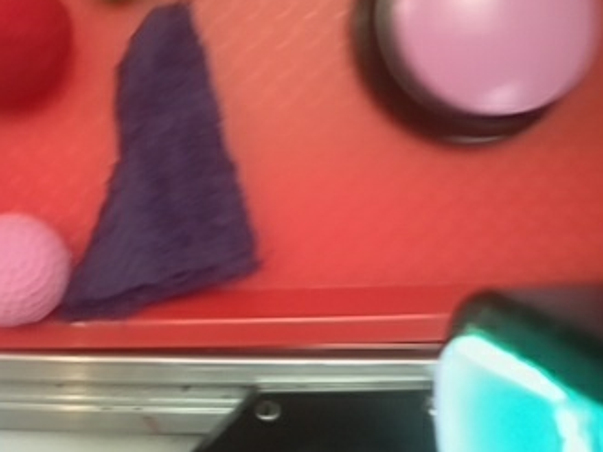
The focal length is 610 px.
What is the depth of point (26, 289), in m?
0.205
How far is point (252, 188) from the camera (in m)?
0.234
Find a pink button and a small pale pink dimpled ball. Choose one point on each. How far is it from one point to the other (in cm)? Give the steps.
Pink button: at (489, 26), depth ≈ 19.9 cm
Small pale pink dimpled ball: at (11, 269), depth ≈ 20.4 cm
Gap across the image ≈ 17.9 cm
Depth gap = 20.4 − 19.9 = 0.5 cm
Straight-line distance = √(gap across the image² + depth gap²) = √(17.9² + 0.5²) = 17.9 cm
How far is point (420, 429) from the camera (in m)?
0.211
